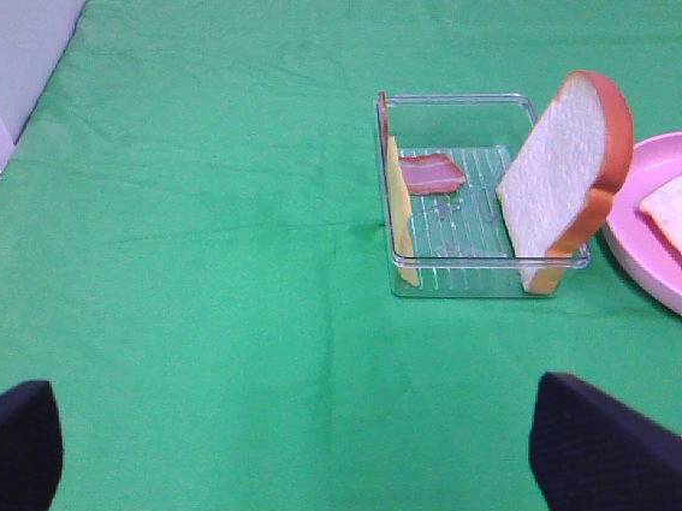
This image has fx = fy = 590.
How long is a straight line from the fingertips to the plate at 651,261? 42.3 centimetres
How far do I need to slide sideways to line up with the bacon at 430,173? 12.3 centimetres right
For a straight-on approach to the crust at 618,123, what lateral and vertical repositioning does the gripper need first? 19.8 centimetres right, then 2.3 centimetres up
What is the projected distance from the fingertips to the crust at 618,123 along the approach direction? 26.0 centimetres
How far must you still advance to be level with the bacon at 430,173? 40.8 centimetres
